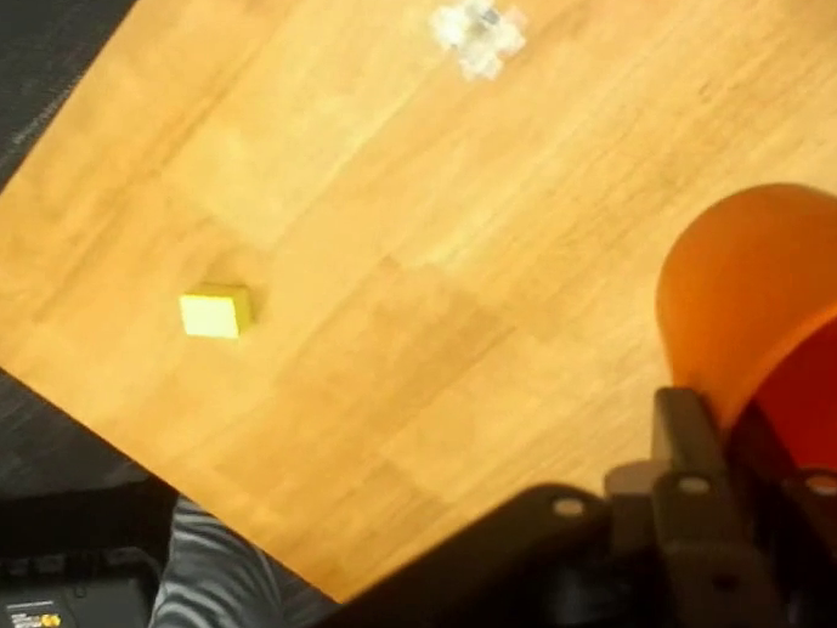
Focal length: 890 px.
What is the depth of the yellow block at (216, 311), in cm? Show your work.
True span ≈ 4.3 cm
Opposite edges: (180, 311), (250, 311)
Apparent span = 250 - 180 = 70 px
Distance = focal length × true span / apparent span = 890 × 4.3 / 70 = 54.7 cm
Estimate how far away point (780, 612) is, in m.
0.094
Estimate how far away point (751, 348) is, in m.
0.156
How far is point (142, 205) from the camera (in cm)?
56.9
